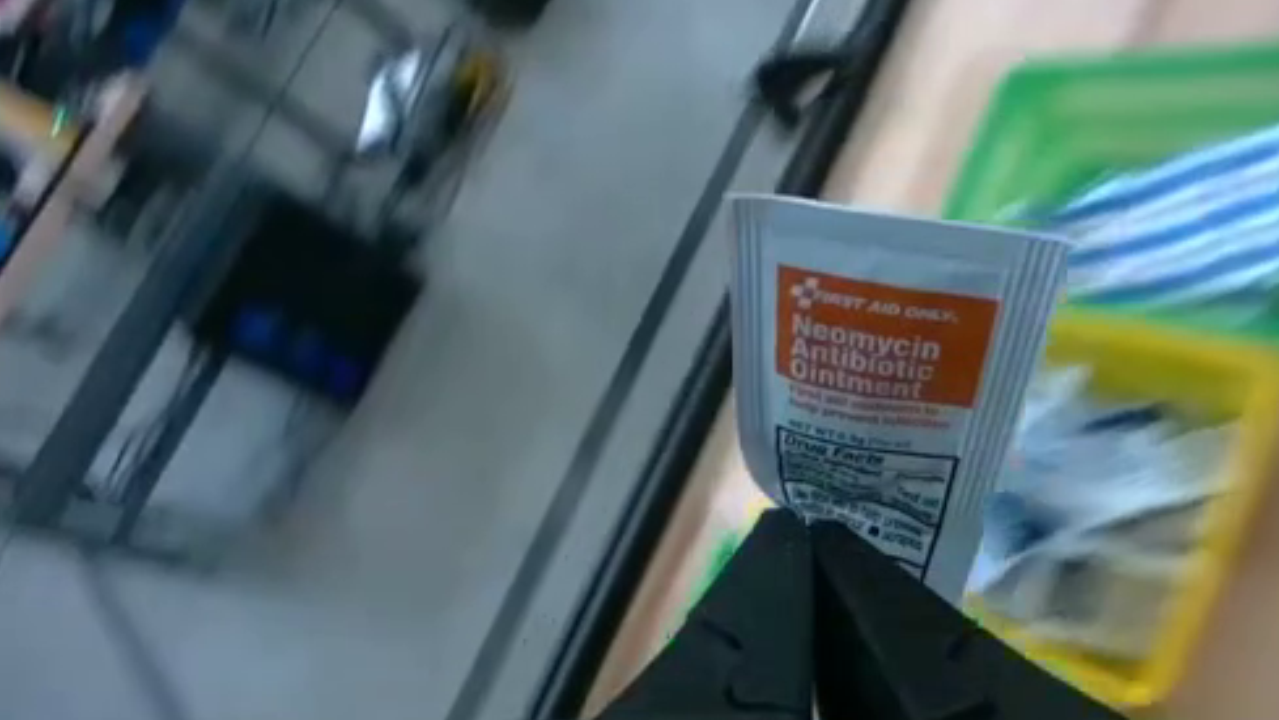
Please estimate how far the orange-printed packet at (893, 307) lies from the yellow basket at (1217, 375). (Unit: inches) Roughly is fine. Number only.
9
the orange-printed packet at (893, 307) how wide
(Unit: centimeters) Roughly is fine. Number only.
3
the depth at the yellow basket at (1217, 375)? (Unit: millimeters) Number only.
266
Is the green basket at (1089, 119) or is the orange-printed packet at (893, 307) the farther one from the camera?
green basket
